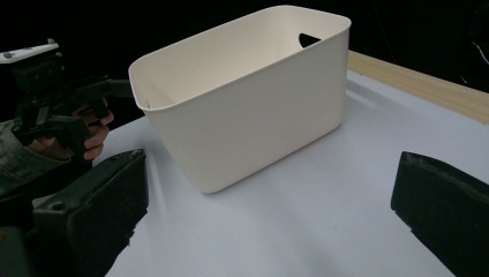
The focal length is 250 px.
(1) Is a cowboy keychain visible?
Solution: Nope.
(2) I'm wondering whether the bin at pixel <248, 91> is less wide than 11 cm. It may not be in the frame, in which case answer "not visible".
Solution: Nope.
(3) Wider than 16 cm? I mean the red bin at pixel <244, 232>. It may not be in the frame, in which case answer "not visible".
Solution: not visible
